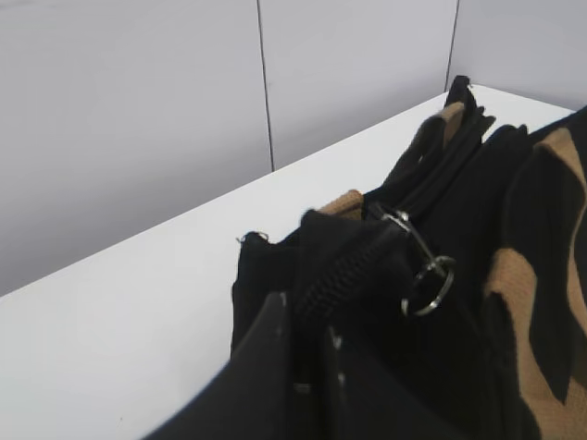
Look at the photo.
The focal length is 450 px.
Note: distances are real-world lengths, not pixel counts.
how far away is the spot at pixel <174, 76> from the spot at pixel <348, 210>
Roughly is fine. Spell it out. thirty-eight centimetres
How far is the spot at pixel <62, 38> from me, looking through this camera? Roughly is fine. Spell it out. forty-two centimetres
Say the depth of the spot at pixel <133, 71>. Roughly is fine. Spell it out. forty-seven centimetres
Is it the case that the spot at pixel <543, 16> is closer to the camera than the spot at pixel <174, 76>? nope
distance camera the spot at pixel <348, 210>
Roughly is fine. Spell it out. twenty centimetres
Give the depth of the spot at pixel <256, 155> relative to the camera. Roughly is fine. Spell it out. sixty-three centimetres
